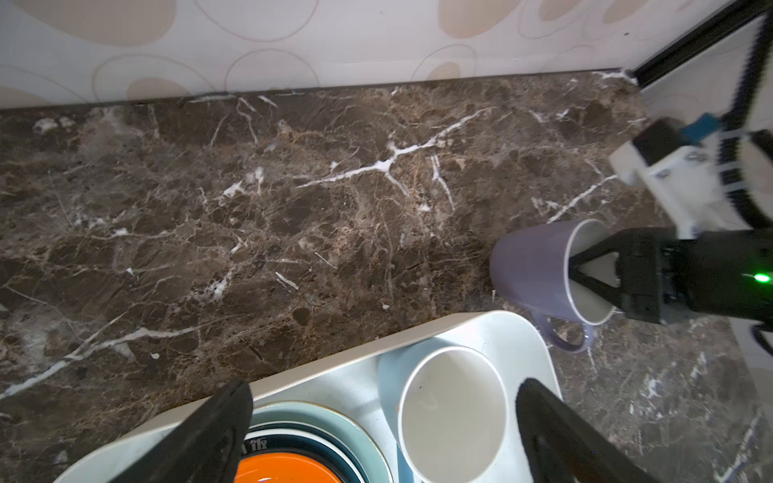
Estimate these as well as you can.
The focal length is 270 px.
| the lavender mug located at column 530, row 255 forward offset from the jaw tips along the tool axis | 16.3 centimeters. |
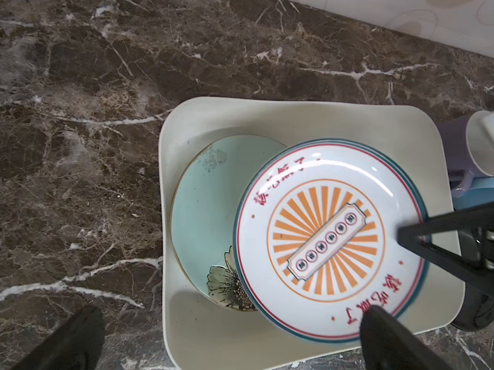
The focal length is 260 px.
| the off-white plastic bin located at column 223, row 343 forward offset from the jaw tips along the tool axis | 12.7 centimeters. |
